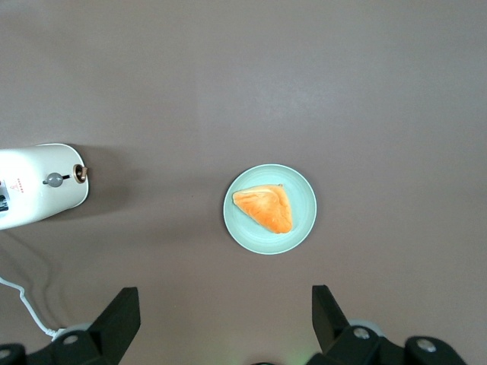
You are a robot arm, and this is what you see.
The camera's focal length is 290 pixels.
(1) Tell me the along-axis distance from the gripper's tips to the toaster button at (54, 179). Give it in inches. Digits only.
Solution: 13
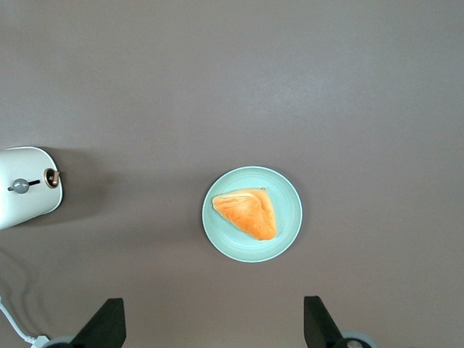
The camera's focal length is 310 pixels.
(2) Tell me the along-axis distance from the gripper's tips to the pastry at (248, 211). Give it in inches. Digits only.
Solution: 17
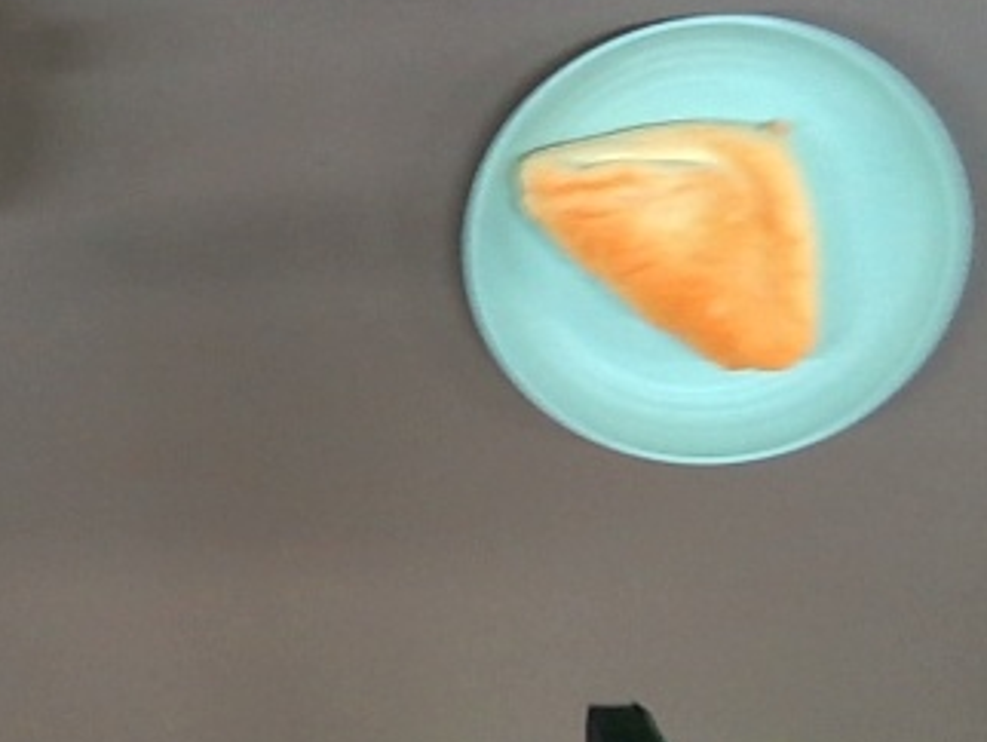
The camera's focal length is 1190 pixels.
(3) Tell me the along-axis distance from the gripper's tips to the pale green plate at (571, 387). Give it in inches. Digits only.
Solution: 15
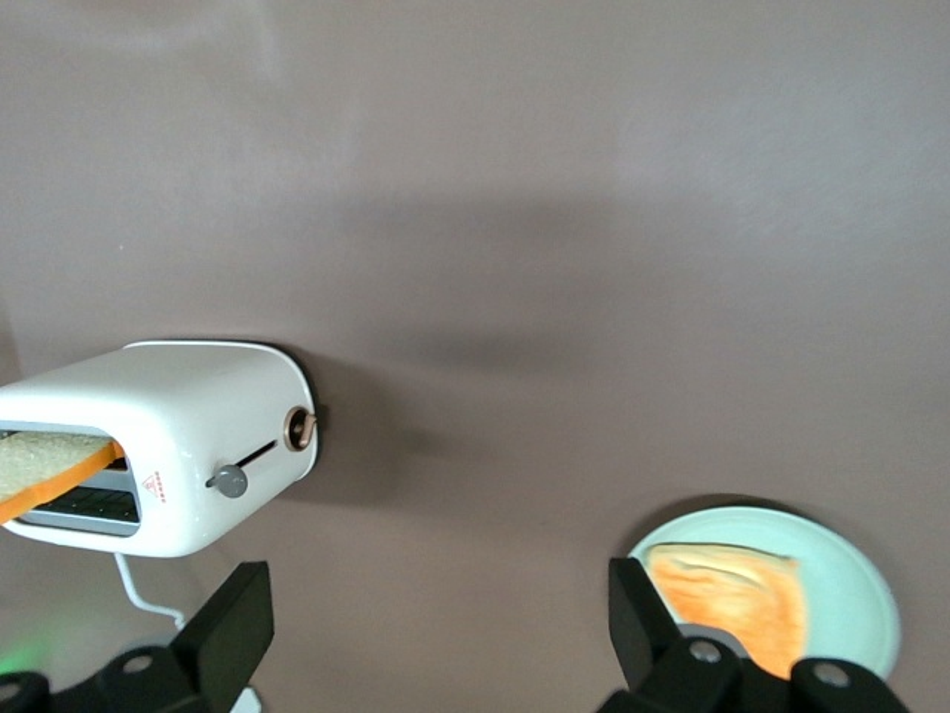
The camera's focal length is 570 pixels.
(4) Tell me the along-axis distance from the gripper's tips to the toaster at (180, 418). Give it in inches. Digits only.
Solution: 9
